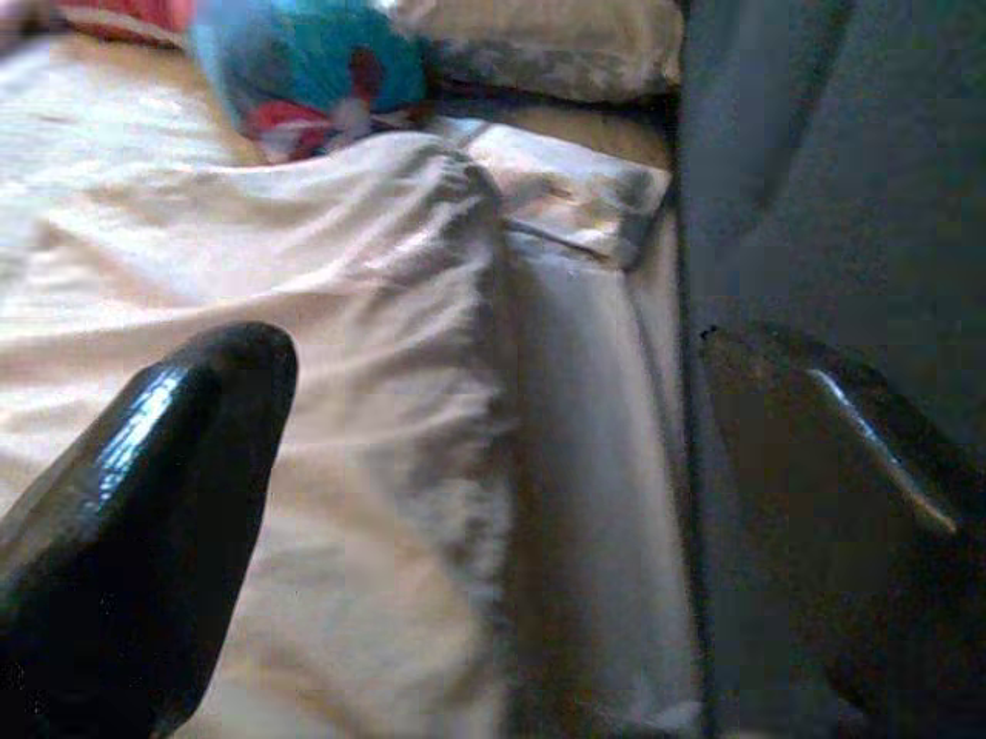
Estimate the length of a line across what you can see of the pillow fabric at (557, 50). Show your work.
Real size ~ 29.1 cm
Opposite edges: (430, 50), (680, 50)
Size in the image = 680 - 430 = 250 px
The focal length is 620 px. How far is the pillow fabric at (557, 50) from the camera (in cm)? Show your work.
Depth = focal length * real size / size in the image = 620 * 29.1 / 250 = 72.2 cm
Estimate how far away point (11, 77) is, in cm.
89.2
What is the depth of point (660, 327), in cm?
53.5
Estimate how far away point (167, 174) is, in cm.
50.0
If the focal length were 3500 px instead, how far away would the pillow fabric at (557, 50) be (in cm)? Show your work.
Depth = focal length * real size / size in the image = 3500 * 29.1 / 250 = 407.4 cm
